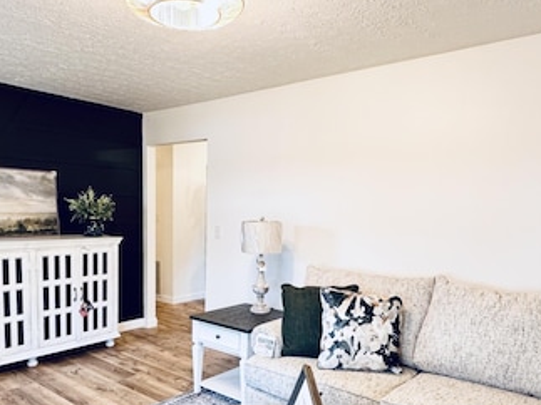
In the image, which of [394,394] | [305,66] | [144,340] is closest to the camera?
[394,394]

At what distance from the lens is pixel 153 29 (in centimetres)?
265

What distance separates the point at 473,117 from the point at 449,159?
27cm

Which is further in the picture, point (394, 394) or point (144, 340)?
point (144, 340)

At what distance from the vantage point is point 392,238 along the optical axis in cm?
332

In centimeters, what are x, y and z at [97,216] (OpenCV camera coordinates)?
(-167, 15, 424)

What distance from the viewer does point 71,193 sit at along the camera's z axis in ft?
14.1

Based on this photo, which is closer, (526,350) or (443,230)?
(526,350)

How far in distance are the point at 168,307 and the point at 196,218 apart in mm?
1344

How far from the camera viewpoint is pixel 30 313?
352cm

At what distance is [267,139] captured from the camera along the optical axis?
157 inches

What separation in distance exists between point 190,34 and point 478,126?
181 centimetres

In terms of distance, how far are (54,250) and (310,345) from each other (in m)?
2.33

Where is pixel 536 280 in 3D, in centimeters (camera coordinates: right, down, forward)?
(150, 47, 281)

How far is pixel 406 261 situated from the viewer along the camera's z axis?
10.6 ft

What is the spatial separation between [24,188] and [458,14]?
3.46 m

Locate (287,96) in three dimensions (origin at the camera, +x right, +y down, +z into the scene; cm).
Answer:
(10, -82, 388)

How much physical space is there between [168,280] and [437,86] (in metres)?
4.40

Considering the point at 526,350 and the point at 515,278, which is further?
the point at 515,278

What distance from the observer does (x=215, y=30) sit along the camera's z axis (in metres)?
2.71

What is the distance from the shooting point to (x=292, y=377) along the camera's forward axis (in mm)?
2524

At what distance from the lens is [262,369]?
2652 millimetres

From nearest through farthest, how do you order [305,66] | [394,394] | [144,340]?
[394,394] < [305,66] < [144,340]
